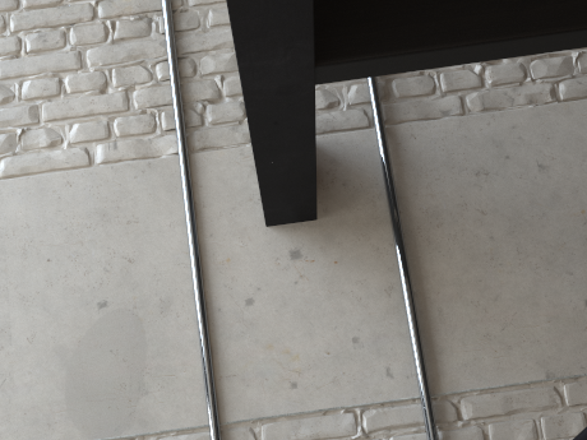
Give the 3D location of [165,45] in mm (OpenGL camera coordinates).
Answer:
(-383, 522, -3356)

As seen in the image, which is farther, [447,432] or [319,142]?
[319,142]

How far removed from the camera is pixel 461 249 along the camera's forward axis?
10.3 ft

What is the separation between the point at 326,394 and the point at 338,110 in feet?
2.72

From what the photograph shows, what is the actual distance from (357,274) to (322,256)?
111 mm

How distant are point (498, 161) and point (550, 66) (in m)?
0.33

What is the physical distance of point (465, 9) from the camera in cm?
223

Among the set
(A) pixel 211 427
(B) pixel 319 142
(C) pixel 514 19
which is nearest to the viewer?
(C) pixel 514 19

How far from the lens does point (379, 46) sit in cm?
221

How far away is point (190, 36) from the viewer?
11.0 feet

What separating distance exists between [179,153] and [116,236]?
30 cm

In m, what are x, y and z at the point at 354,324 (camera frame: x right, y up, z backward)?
(0.17, -0.29, -3.10)

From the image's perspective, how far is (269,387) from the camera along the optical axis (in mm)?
3060

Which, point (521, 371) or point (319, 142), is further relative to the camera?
point (319, 142)

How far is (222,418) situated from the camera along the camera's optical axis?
9.97ft

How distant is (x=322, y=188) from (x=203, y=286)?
0.44 meters

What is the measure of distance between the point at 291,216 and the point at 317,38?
0.97m

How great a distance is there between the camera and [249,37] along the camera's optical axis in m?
2.01

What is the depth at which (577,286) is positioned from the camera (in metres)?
3.12

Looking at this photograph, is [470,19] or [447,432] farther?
[447,432]

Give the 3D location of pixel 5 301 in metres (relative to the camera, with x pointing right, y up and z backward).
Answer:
(-0.81, -0.23, -3.14)

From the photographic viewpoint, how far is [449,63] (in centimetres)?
228

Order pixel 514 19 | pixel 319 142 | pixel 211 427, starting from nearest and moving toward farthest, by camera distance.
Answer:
pixel 514 19
pixel 211 427
pixel 319 142
